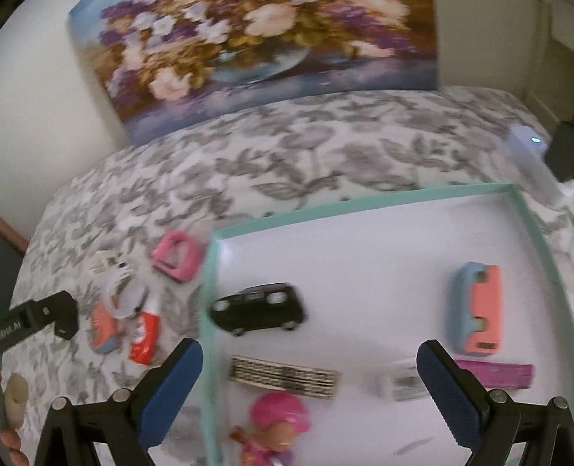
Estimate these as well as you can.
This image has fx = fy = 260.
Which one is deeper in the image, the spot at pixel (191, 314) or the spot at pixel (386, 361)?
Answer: the spot at pixel (191, 314)
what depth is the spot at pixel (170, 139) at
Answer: approximately 43.1 centimetres
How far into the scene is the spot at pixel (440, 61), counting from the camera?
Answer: approximately 32.2 centimetres
